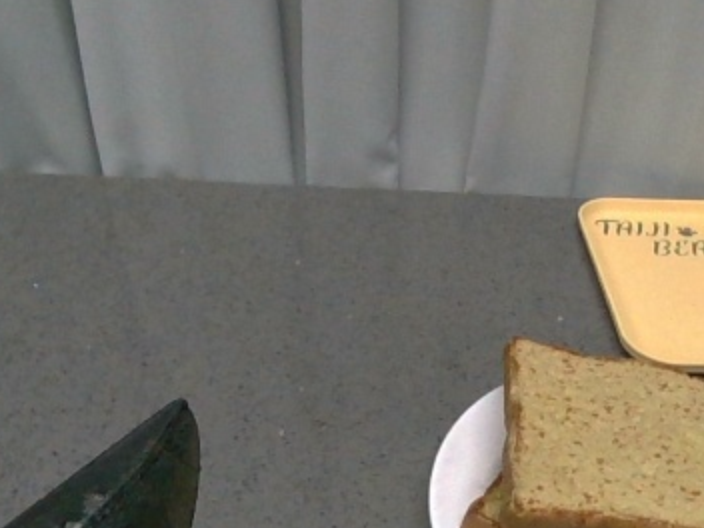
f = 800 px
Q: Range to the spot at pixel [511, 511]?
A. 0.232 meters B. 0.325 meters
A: B
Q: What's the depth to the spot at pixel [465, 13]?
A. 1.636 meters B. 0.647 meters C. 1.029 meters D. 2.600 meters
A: B
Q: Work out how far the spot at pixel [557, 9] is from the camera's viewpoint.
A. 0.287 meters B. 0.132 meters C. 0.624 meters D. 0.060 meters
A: C
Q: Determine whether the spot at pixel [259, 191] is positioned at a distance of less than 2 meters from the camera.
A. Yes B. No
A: A
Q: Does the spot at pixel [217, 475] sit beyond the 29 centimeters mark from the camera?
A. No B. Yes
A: B
